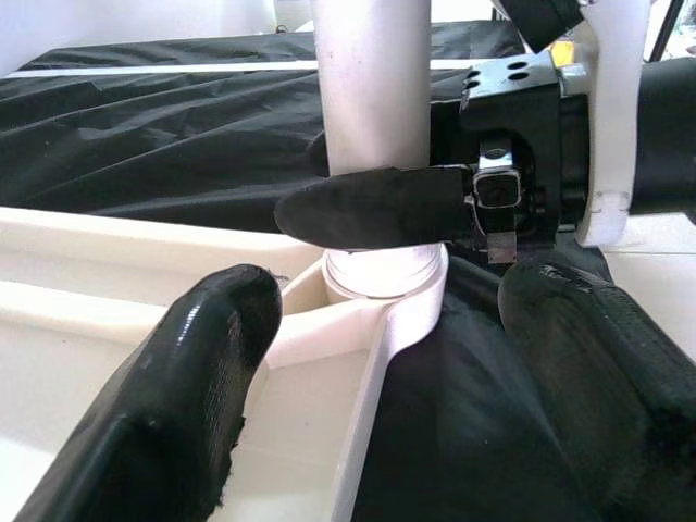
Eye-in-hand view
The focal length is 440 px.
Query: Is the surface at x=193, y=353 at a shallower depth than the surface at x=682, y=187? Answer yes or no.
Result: Yes.
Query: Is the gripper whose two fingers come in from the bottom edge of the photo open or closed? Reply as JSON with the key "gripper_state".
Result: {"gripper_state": "open"}
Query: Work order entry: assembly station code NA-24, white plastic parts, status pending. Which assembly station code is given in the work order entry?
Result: The assembly station code is NA-24.
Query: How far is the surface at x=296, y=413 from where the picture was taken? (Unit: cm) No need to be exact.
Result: Depth: 19 centimetres.
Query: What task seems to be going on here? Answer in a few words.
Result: Fitting a white post into a socket
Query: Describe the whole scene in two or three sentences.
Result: Two black gripper fingers reach in from the bottom of the view toward a white plastic piece with raised ribs and a round socket at its corner. A white cylindrical post stands in the socket, and another black robotic gripper is at the post from the right. Wrinkled black sheeting covers the surface behind and below.
